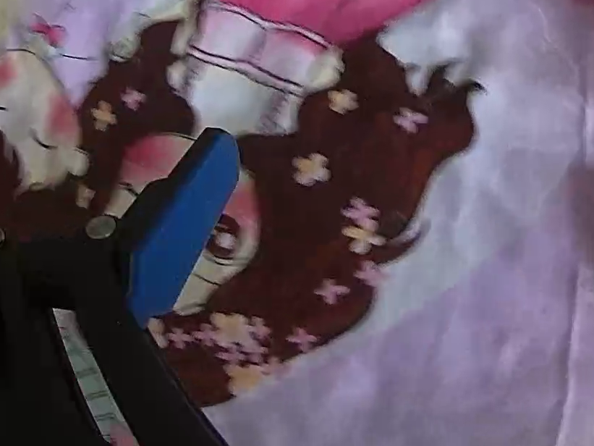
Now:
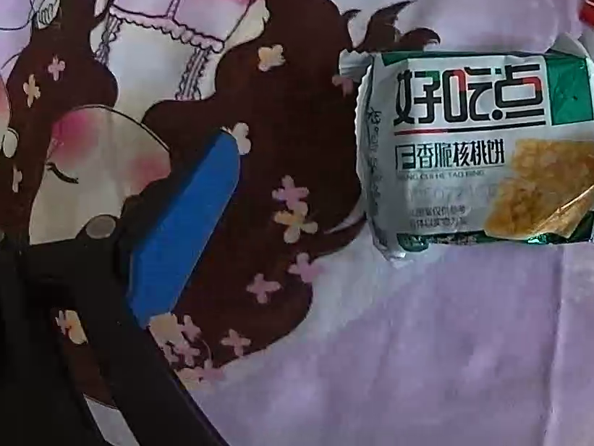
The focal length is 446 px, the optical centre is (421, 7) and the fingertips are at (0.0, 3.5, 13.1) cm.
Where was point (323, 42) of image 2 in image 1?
[386, 90]
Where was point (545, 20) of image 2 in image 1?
[569, 79]
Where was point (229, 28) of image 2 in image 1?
[308, 76]
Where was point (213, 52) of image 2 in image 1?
[293, 95]
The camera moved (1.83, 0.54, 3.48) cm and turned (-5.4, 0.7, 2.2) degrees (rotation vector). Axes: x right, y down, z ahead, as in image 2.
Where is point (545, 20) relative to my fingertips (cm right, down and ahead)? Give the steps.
Match in image 1: (569, 79)
Lens distortion: too large to triangulate
Estimated depth ≈ 14.8 cm
Right of the camera ≈ 4.3 cm
Down from the camera ≈ 0.4 cm
From the fingertips = (right, down, depth) - fingertips = (4.3, 0.4, 14.8) - (0.0, 3.5, 13.1) = (4.3, -3.1, 1.7) cm
If I closed now, would that point be between the fingertips? no
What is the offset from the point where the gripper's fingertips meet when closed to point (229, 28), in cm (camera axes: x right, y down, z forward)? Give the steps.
Match in image 1: (308, 76)
Lens distortion: too large to triangulate
Estimated depth ≈ 14.6 cm
Right of the camera ≈ -6.7 cm
Down from the camera ≈ 0.7 cm
From the fingertips = (right, down, depth) - fingertips = (-6.7, 0.7, 14.6) - (0.0, 3.5, 13.1) = (-6.7, -2.8, 1.5) cm
If I closed now, would that point be between the fingertips? no
